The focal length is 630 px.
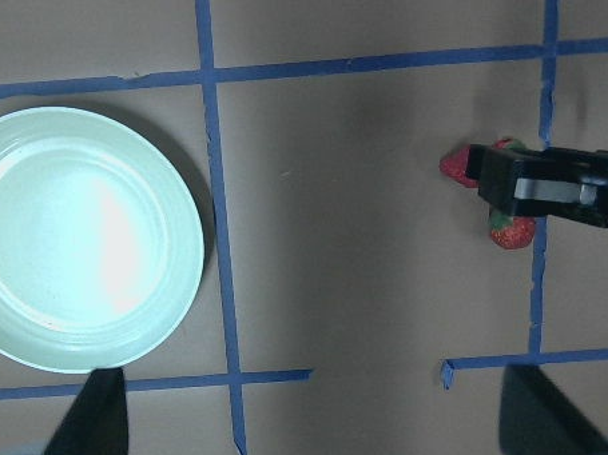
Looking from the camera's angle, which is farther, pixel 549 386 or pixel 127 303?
pixel 127 303

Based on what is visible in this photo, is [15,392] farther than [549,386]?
Yes

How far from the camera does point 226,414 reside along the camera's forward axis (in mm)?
505

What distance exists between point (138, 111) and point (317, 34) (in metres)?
0.136

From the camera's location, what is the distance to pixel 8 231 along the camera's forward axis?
17.66 inches

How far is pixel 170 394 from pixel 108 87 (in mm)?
244

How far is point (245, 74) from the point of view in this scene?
435mm

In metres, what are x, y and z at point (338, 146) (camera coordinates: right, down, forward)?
(0.025, -0.059, 0.452)

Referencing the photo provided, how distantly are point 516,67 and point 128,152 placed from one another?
277mm

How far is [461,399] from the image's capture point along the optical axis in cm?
51.4

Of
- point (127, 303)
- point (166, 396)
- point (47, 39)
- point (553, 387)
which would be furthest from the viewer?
point (166, 396)

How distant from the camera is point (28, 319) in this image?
0.464 meters

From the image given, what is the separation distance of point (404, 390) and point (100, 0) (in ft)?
1.213

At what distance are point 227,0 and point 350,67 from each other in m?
0.095

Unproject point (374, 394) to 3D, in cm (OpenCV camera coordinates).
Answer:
(5.7, 13.5, 50.8)

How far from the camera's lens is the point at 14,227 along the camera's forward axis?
1.471 ft

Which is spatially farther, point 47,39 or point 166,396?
point 166,396

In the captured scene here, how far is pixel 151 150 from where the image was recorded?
42.1 cm

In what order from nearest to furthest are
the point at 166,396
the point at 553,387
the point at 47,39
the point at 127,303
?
the point at 553,387 < the point at 47,39 < the point at 127,303 < the point at 166,396

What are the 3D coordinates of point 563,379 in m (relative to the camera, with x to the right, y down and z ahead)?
(0.207, 0.122, 0.514)

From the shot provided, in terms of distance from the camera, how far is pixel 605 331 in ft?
1.654

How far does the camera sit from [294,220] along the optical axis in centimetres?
46.5
